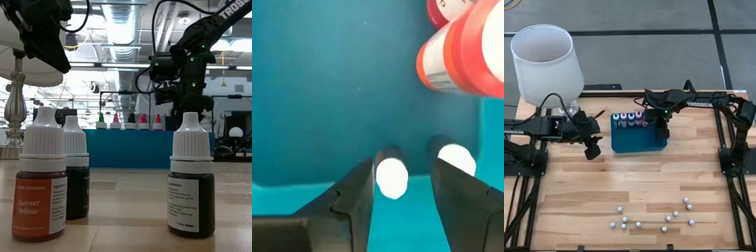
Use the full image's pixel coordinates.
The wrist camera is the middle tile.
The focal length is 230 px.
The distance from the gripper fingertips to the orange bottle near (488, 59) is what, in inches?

roughly 2.4 inches

